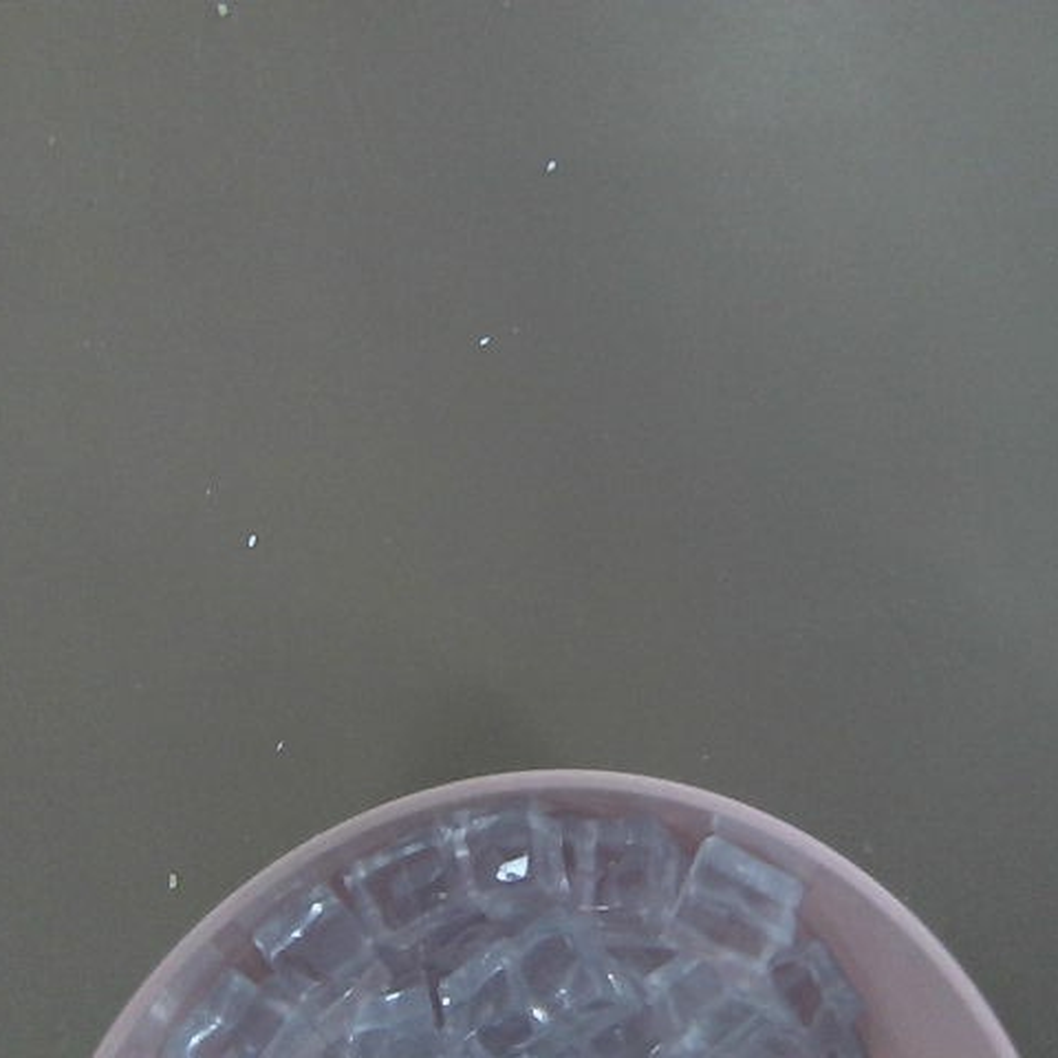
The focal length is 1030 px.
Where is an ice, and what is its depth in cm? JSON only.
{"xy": [737, 909], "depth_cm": 22.7}
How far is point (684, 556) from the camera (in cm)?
31.4
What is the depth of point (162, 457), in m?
0.30
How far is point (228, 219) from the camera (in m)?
0.32
